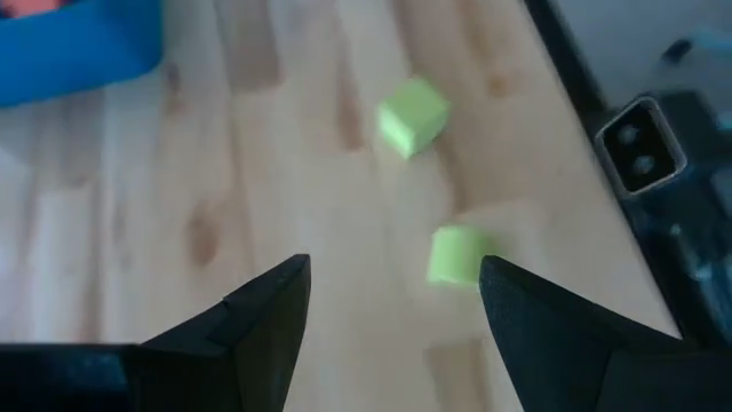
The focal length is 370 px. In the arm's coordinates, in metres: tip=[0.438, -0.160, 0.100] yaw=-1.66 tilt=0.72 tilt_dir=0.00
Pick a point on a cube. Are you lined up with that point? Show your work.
Cube: at (412, 115)
Going straight down, the gripper lands at: (403, 309)
Gap right in the picture ≈ 0.010 m
Gap up in the picture ≈ 0.106 m
Picture right, in the arm's axes = (cos(yaw), sin(yaw)) = (cos(-1.66), sin(-1.66)) = (-0.089, -0.996)
Picture up, in the arm's axes = (-sin(yaw), cos(yaw)) = (0.996, -0.089)
Move = gap right · picture right + gap up · picture up = 0.010 · (-0.089, -0.996) + 0.106 · (0.996, -0.089) = (0.105, -0.019) m
Goal = tip + move = (0.438, -0.160) + (0.105, -0.019) = (0.543, -0.179) m
Distance to move = √(0.105² + (-0.019)²) = 0.107 m
Lined up (within 0.02 m)? 0.107 ≥ 0.02, so no
